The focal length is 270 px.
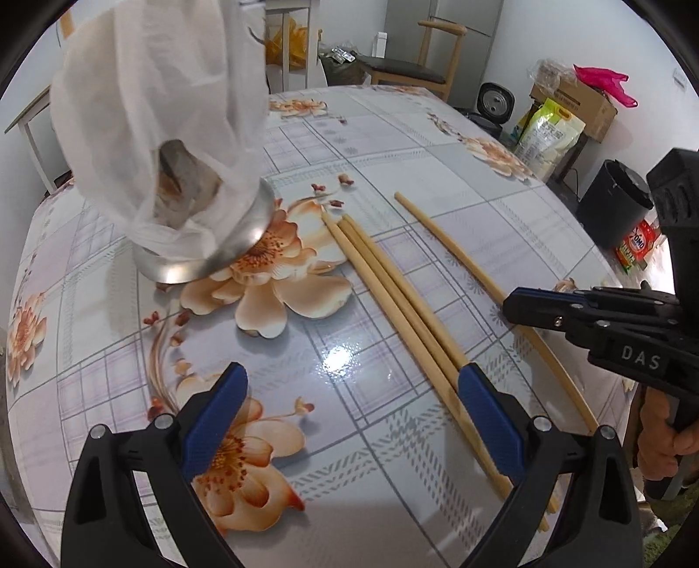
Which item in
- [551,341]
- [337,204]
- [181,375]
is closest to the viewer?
[181,375]

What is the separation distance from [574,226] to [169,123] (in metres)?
0.359

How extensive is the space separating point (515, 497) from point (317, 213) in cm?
18.8

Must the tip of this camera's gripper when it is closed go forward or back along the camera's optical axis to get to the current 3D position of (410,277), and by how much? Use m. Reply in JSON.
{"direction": "forward", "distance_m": 0.031}

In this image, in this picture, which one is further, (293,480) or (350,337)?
(350,337)

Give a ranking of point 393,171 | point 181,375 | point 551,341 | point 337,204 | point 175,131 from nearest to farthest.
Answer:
point 175,131 → point 181,375 → point 551,341 → point 337,204 → point 393,171

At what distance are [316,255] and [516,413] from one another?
0.136 meters

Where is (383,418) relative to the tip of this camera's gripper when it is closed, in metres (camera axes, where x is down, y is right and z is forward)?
(0.024, 0.016, -0.014)

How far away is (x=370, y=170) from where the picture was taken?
22.0 cm

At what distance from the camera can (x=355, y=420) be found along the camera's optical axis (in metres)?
0.115

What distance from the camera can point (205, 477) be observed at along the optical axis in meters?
0.092

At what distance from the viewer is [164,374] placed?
0.381 feet

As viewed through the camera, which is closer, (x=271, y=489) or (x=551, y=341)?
(x=271, y=489)

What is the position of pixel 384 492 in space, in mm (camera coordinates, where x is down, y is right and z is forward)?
(90, 16, 97)

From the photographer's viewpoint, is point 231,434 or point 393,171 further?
point 393,171

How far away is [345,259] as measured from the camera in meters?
0.164

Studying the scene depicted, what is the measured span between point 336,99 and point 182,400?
1.329ft

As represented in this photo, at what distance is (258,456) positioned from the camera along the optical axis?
0.335 ft

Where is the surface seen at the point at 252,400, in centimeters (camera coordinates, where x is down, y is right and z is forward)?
(5.1, -4.7, 11.6)

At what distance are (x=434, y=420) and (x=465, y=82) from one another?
2272 millimetres

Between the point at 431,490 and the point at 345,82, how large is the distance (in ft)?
6.552

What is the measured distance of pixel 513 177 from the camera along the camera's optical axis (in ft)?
0.825

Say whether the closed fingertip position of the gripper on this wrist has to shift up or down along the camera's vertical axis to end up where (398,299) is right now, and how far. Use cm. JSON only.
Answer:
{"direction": "up", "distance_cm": 3.2}

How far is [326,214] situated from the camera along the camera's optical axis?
0.601 ft

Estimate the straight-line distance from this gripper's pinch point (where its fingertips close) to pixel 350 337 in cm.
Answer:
1.5

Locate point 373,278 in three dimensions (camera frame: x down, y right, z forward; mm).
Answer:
(-10, 14, 155)

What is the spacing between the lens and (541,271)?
0.577 ft
